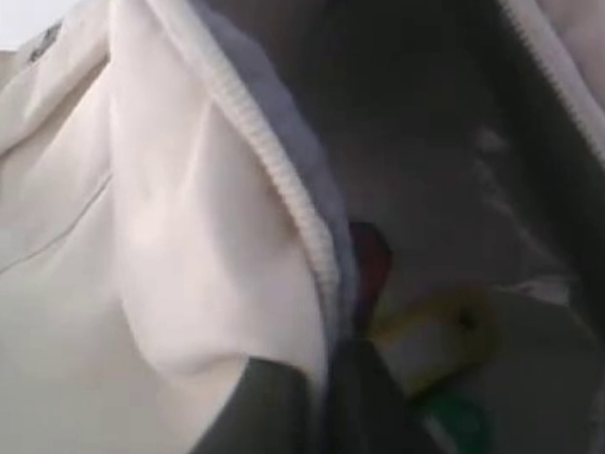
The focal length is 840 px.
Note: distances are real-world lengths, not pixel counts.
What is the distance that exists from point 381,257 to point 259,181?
15.3 cm

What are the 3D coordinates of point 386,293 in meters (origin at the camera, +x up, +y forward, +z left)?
(-0.021, 0.264, -0.026)

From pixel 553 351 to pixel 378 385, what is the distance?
0.503 ft

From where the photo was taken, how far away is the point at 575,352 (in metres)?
0.239

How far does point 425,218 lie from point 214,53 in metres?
0.158

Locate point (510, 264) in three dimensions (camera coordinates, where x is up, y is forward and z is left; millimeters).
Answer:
(-11, 249, -62)

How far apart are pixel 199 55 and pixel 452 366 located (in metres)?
0.160

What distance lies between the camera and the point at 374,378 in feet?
0.340

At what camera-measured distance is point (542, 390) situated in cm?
24.1

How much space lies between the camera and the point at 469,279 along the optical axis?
25.3cm

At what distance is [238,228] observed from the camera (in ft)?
0.374

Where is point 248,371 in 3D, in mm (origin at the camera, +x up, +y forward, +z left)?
(-18, 105, 7)

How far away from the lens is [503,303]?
0.248 meters

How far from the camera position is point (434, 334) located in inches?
9.83

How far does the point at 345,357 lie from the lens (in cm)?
10.9

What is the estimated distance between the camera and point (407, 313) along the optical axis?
0.256m

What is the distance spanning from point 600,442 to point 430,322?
2.20 inches

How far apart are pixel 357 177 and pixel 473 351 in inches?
2.53
